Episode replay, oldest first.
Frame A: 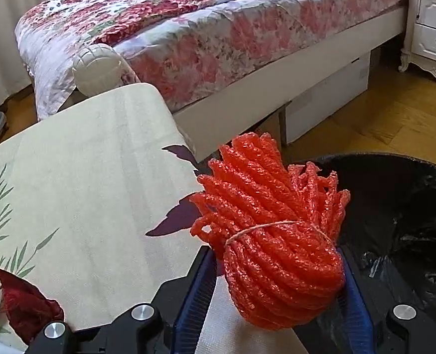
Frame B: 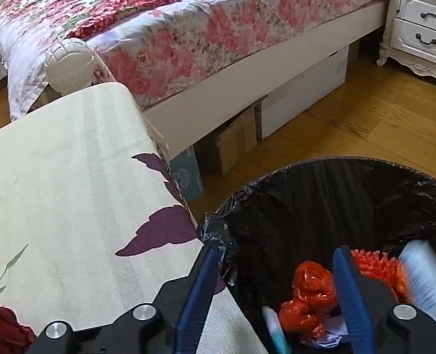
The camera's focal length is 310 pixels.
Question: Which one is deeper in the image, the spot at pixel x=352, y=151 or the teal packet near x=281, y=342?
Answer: the spot at pixel x=352, y=151

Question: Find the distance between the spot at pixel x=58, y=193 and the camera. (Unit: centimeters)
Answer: about 20.2 centimeters

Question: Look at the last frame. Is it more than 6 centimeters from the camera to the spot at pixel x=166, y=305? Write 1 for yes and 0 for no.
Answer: 1

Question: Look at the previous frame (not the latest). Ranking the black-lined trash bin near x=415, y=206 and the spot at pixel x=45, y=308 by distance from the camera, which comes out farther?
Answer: the black-lined trash bin near x=415, y=206

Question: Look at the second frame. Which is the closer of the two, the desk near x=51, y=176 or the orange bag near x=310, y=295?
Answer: the desk

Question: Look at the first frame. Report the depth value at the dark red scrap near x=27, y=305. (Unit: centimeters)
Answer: about 12.0 centimeters

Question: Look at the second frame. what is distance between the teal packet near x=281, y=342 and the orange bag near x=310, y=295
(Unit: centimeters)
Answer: about 5.1 centimeters

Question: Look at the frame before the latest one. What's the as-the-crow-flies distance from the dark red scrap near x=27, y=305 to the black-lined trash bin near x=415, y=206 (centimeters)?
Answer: about 34.1 centimeters

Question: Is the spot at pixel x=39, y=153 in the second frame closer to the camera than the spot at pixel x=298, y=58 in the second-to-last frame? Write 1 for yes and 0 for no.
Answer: 1

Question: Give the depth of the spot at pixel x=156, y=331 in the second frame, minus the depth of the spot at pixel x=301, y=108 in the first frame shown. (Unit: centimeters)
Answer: -104.5 centimeters

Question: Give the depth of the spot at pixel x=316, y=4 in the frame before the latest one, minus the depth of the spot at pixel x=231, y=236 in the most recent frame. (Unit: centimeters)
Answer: 59.4 centimeters

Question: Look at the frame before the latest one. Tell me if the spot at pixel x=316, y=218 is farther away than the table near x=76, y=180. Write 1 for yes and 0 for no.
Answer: 0

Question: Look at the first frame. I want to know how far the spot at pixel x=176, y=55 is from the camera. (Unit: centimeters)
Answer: about 62.4 centimeters

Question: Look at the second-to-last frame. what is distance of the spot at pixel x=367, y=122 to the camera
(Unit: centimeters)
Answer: about 122.1 centimeters

